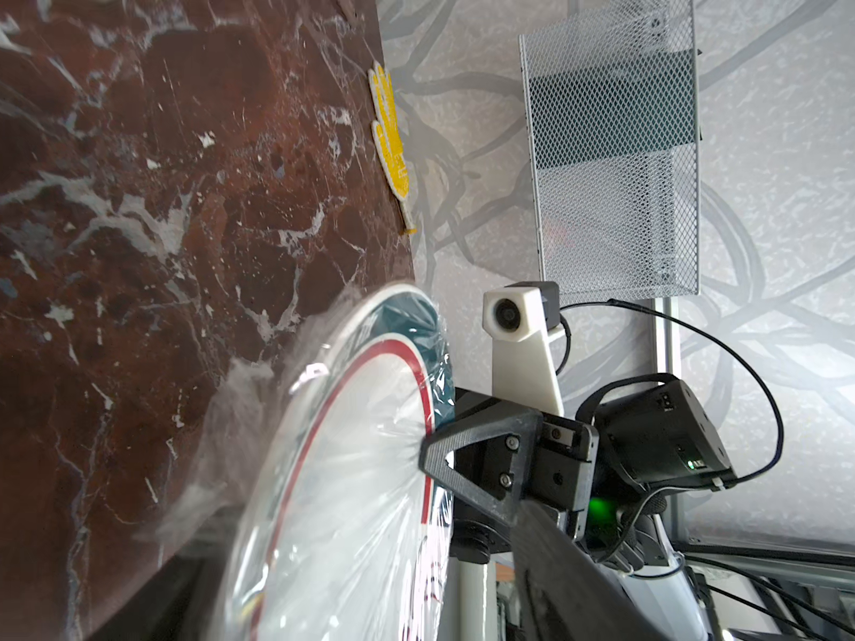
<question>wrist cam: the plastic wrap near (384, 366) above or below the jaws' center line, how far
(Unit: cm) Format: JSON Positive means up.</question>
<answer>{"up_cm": 1.1}</answer>
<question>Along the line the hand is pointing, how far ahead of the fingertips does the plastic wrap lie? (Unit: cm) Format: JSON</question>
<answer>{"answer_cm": 5.3}</answer>
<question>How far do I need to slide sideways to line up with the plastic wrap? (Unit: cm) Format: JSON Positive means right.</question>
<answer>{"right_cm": 0.3}</answer>
